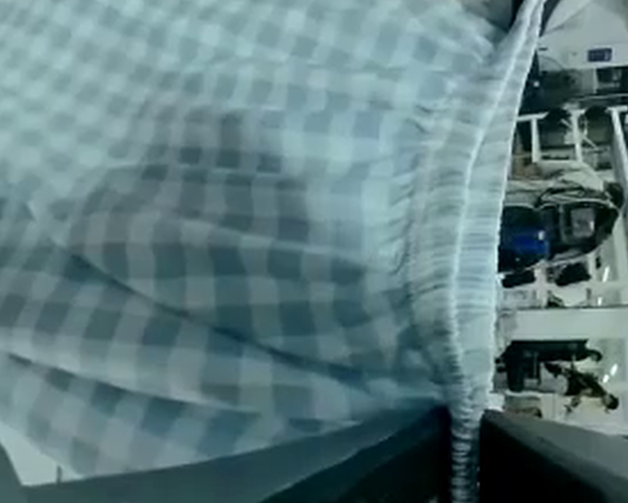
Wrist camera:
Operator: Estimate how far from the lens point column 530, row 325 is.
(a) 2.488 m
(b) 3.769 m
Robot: (a)
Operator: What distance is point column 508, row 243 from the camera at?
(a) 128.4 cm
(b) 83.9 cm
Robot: (a)
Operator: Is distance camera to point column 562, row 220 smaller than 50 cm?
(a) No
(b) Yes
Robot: (a)
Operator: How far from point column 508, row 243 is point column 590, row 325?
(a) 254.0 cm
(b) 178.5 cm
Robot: (b)
